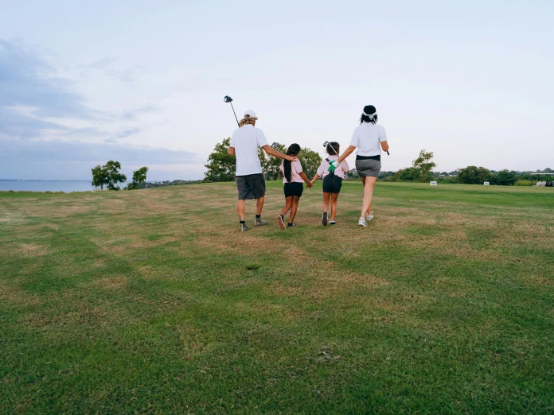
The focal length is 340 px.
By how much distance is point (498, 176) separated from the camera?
78.4 metres

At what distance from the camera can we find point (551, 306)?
10.3ft

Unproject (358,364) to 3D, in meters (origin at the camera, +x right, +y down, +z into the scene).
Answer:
(0.56, 1.08, 2.37)

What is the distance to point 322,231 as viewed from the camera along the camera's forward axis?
261 inches

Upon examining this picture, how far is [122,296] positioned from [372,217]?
220 inches

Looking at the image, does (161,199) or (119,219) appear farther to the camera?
(161,199)

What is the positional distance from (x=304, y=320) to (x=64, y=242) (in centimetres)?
565

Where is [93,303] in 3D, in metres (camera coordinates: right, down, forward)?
(-1.91, 1.00, 3.52)

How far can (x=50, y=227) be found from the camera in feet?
27.9

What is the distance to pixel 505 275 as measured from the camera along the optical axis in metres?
3.93

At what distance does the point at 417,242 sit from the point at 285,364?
3.74m

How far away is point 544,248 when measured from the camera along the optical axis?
4.90m

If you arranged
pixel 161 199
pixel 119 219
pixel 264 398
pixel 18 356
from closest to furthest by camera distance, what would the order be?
pixel 264 398 → pixel 18 356 → pixel 119 219 → pixel 161 199

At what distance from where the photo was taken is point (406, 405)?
202 cm

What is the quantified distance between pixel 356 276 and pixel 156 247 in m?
3.53

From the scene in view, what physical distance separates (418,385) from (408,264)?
2.42 meters

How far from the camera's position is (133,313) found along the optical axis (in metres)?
3.25

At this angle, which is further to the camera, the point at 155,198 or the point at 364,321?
the point at 155,198

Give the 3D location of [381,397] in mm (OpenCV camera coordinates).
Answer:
(627, 1141, 2085)

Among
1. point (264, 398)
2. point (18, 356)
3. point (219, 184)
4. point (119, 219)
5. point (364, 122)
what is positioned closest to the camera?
point (264, 398)

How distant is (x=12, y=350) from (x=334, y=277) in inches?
122

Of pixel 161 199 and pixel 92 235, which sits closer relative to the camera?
pixel 92 235

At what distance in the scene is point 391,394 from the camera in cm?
210
